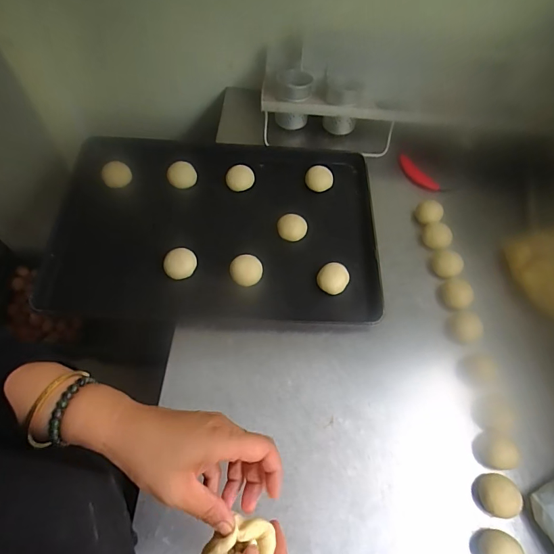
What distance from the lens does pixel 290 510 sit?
563mm

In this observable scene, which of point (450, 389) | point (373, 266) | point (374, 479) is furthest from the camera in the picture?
point (373, 266)

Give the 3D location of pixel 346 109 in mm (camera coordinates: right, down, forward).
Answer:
(151, -362, 839)

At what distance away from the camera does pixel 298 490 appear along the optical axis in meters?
0.578

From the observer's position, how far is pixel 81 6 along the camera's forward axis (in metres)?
0.853

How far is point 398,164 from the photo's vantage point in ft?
2.903

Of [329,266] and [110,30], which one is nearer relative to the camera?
[329,266]

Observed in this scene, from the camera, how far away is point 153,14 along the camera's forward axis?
803 mm

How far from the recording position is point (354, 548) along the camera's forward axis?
21.63 inches

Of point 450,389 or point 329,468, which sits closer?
point 329,468

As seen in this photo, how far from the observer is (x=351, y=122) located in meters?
0.870

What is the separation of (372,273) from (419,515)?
383 millimetres

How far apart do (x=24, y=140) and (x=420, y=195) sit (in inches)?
37.59

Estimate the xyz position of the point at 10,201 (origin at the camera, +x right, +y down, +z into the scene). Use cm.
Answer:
(-81.5, -23.0, 119.2)

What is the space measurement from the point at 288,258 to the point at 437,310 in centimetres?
29.4

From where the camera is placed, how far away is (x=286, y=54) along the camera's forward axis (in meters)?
0.868

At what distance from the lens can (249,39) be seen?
31.79 inches

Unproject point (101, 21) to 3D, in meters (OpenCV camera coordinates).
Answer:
(-0.402, -0.584, 0.885)

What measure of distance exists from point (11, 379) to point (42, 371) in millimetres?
24

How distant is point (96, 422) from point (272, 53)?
2.700 feet

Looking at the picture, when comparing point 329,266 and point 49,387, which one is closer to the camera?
point 49,387

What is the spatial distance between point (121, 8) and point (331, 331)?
800 mm

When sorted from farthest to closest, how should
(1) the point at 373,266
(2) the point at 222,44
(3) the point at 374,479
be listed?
(2) the point at 222,44 → (1) the point at 373,266 → (3) the point at 374,479
